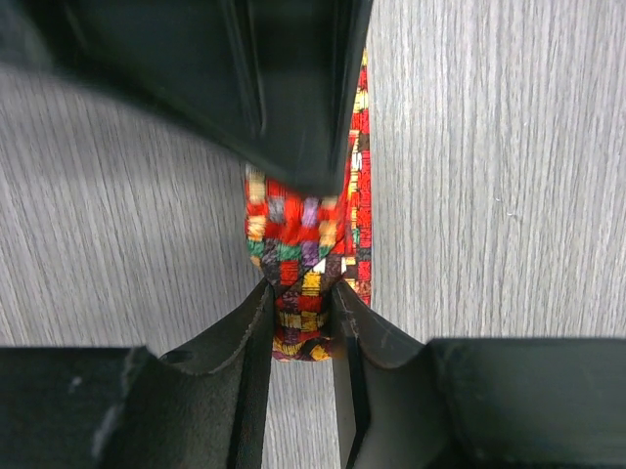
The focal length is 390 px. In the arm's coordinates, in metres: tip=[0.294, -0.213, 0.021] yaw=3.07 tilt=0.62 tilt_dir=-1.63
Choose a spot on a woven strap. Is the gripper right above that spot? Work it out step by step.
Woven strap: at (309, 243)
Going straight down, the gripper lands at: (305, 283)
Gap right in the picture ≈ 0.001 m
Gap up in the picture ≈ 0.021 m
Picture right, in the arm's axes = (cos(yaw), sin(yaw)) = (cos(3.07), sin(3.07)) = (-0.997, 0.072)
Picture up, in the arm's axes = (-sin(yaw), cos(yaw)) = (-0.072, -0.997)
Move = gap right × picture right + gap up × picture up = 0.001 × (-0.997, 0.072) + 0.021 × (-0.072, -0.997) = (-0.003, -0.021) m
Goal = tip + move = (0.294, -0.213) + (-0.003, -0.021) = (0.291, -0.234) m
Distance to move = √((-0.003)² + (-0.021)²) = 0.021 m
Lined up (within 0.02 m)? 0.021 ≥ 0.02, so no
